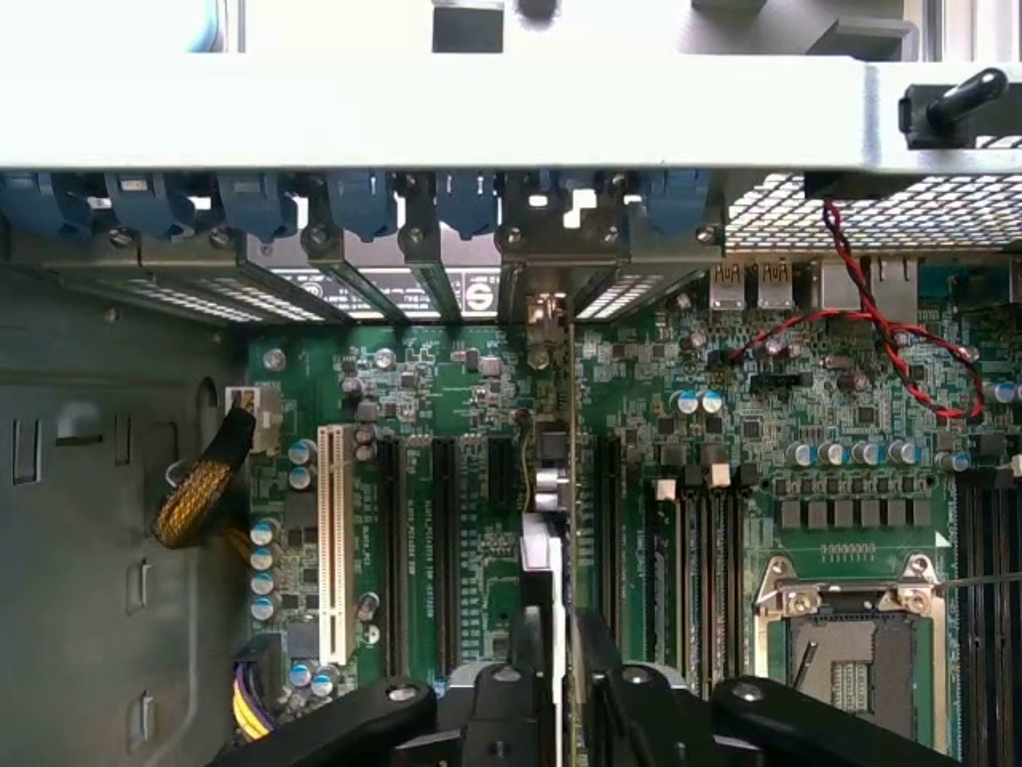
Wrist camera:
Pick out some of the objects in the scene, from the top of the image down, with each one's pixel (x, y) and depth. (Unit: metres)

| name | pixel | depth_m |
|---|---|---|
| black toggle switch | [989, 85] | 0.084 |
| blue plastic clip | [674, 200] | 0.120 |
| blue plastic clip | [467, 202] | 0.121 |
| blue plastic clip | [254, 203] | 0.118 |
| blue plastic clip | [45, 203] | 0.116 |
| blue plastic clip | [363, 203] | 0.119 |
| blue plastic clip | [154, 205] | 0.117 |
| green motherboard | [791, 513] | 0.237 |
| black sleeved cable | [184, 515] | 0.169 |

